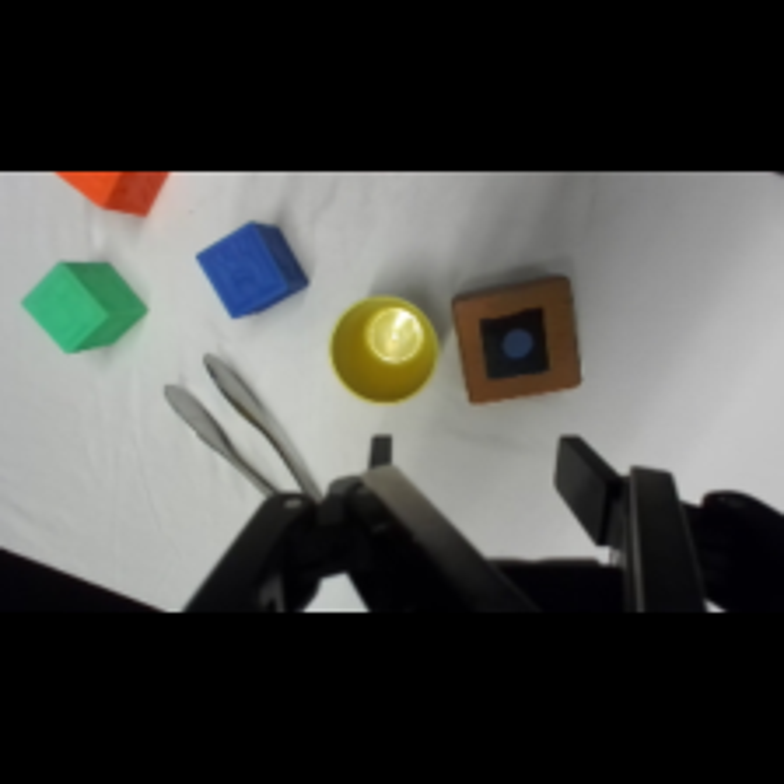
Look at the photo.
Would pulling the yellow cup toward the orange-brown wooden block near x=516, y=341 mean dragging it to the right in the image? yes
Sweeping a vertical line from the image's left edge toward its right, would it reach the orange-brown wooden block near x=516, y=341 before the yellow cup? no
